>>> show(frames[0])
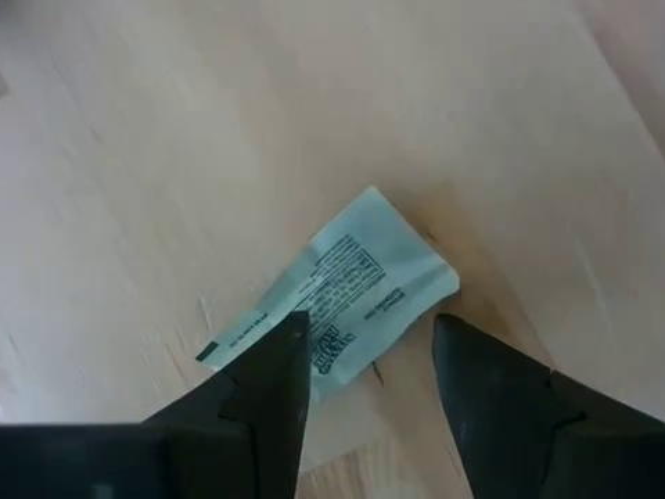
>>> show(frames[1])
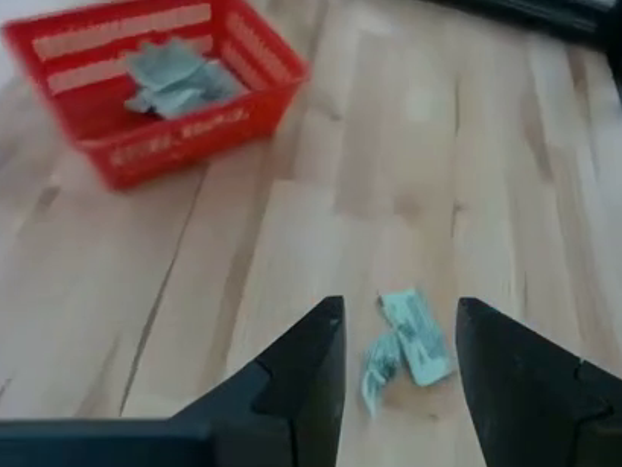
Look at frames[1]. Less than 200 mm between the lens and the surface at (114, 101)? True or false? False
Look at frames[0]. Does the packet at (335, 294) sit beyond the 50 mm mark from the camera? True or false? True
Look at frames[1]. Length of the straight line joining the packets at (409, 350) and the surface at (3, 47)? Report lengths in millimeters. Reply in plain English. distance from the packets at (409, 350) to the surface at (3, 47) is roughly 348 mm
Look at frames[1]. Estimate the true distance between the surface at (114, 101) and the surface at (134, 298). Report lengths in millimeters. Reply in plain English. The real-world distance between the surface at (114, 101) and the surface at (134, 298) is approximately 151 mm.
